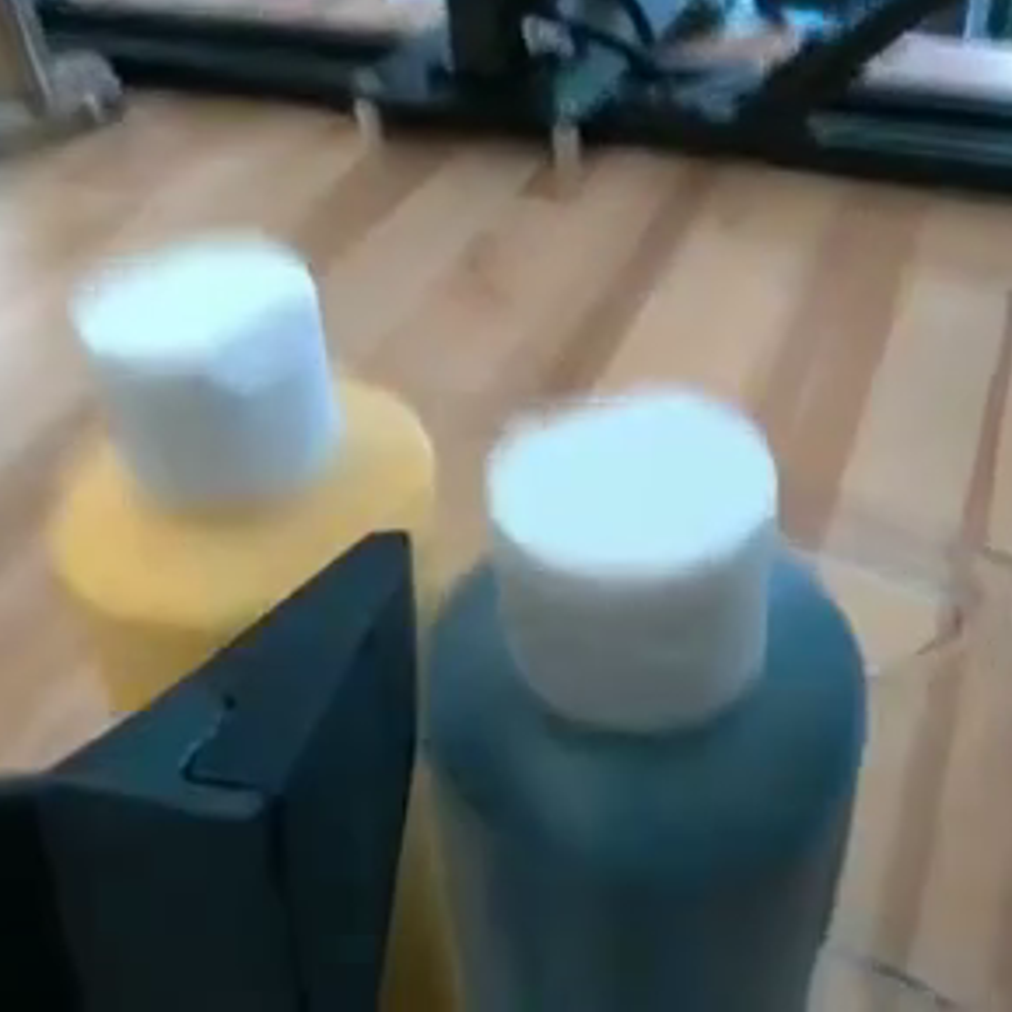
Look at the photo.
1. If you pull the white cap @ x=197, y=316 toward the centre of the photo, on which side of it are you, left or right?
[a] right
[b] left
a
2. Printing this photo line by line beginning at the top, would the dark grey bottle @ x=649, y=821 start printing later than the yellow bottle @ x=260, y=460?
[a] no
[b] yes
b
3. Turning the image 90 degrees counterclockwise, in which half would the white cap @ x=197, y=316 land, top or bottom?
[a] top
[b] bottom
b
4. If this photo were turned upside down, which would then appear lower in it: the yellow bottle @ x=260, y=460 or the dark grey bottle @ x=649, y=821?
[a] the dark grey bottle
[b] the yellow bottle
b
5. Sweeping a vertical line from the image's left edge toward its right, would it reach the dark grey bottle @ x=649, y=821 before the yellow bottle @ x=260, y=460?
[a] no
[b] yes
a
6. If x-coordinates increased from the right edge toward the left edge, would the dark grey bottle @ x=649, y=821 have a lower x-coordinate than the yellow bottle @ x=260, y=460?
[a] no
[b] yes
b
